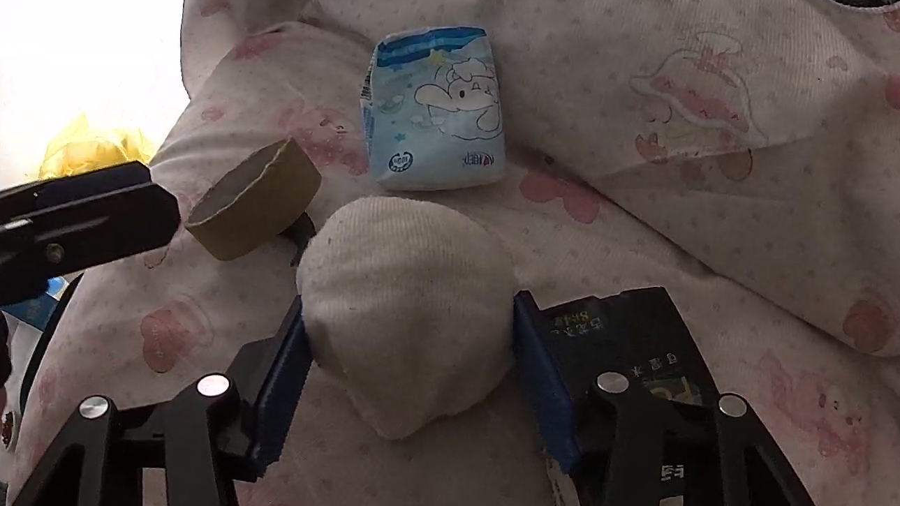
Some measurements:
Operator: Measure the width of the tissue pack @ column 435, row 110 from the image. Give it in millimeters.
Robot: I'd put it at 62 mm.
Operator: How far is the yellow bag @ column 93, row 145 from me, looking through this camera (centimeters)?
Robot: About 81.6 cm from the camera.
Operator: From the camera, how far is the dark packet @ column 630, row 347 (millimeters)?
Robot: 112 mm or so.
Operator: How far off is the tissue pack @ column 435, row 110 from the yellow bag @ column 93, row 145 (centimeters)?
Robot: About 99.9 cm.
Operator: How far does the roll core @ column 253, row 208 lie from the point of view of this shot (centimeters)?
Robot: Approximately 14.9 cm.
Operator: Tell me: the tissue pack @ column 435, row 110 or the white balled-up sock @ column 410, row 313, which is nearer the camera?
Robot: Should be the white balled-up sock.
